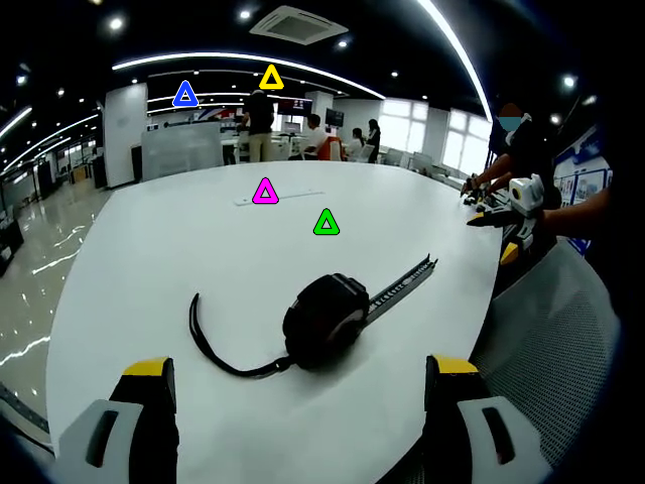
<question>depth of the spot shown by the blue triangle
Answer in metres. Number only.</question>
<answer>3.97</answer>
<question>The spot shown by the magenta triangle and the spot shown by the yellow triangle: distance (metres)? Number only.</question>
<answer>5.85</answer>
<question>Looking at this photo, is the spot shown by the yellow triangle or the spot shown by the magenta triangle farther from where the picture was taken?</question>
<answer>spot shown by the yellow triangle</answer>
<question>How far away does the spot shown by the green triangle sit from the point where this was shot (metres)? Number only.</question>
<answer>0.48</answer>
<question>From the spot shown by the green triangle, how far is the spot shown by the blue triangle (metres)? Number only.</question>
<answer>6.76</answer>
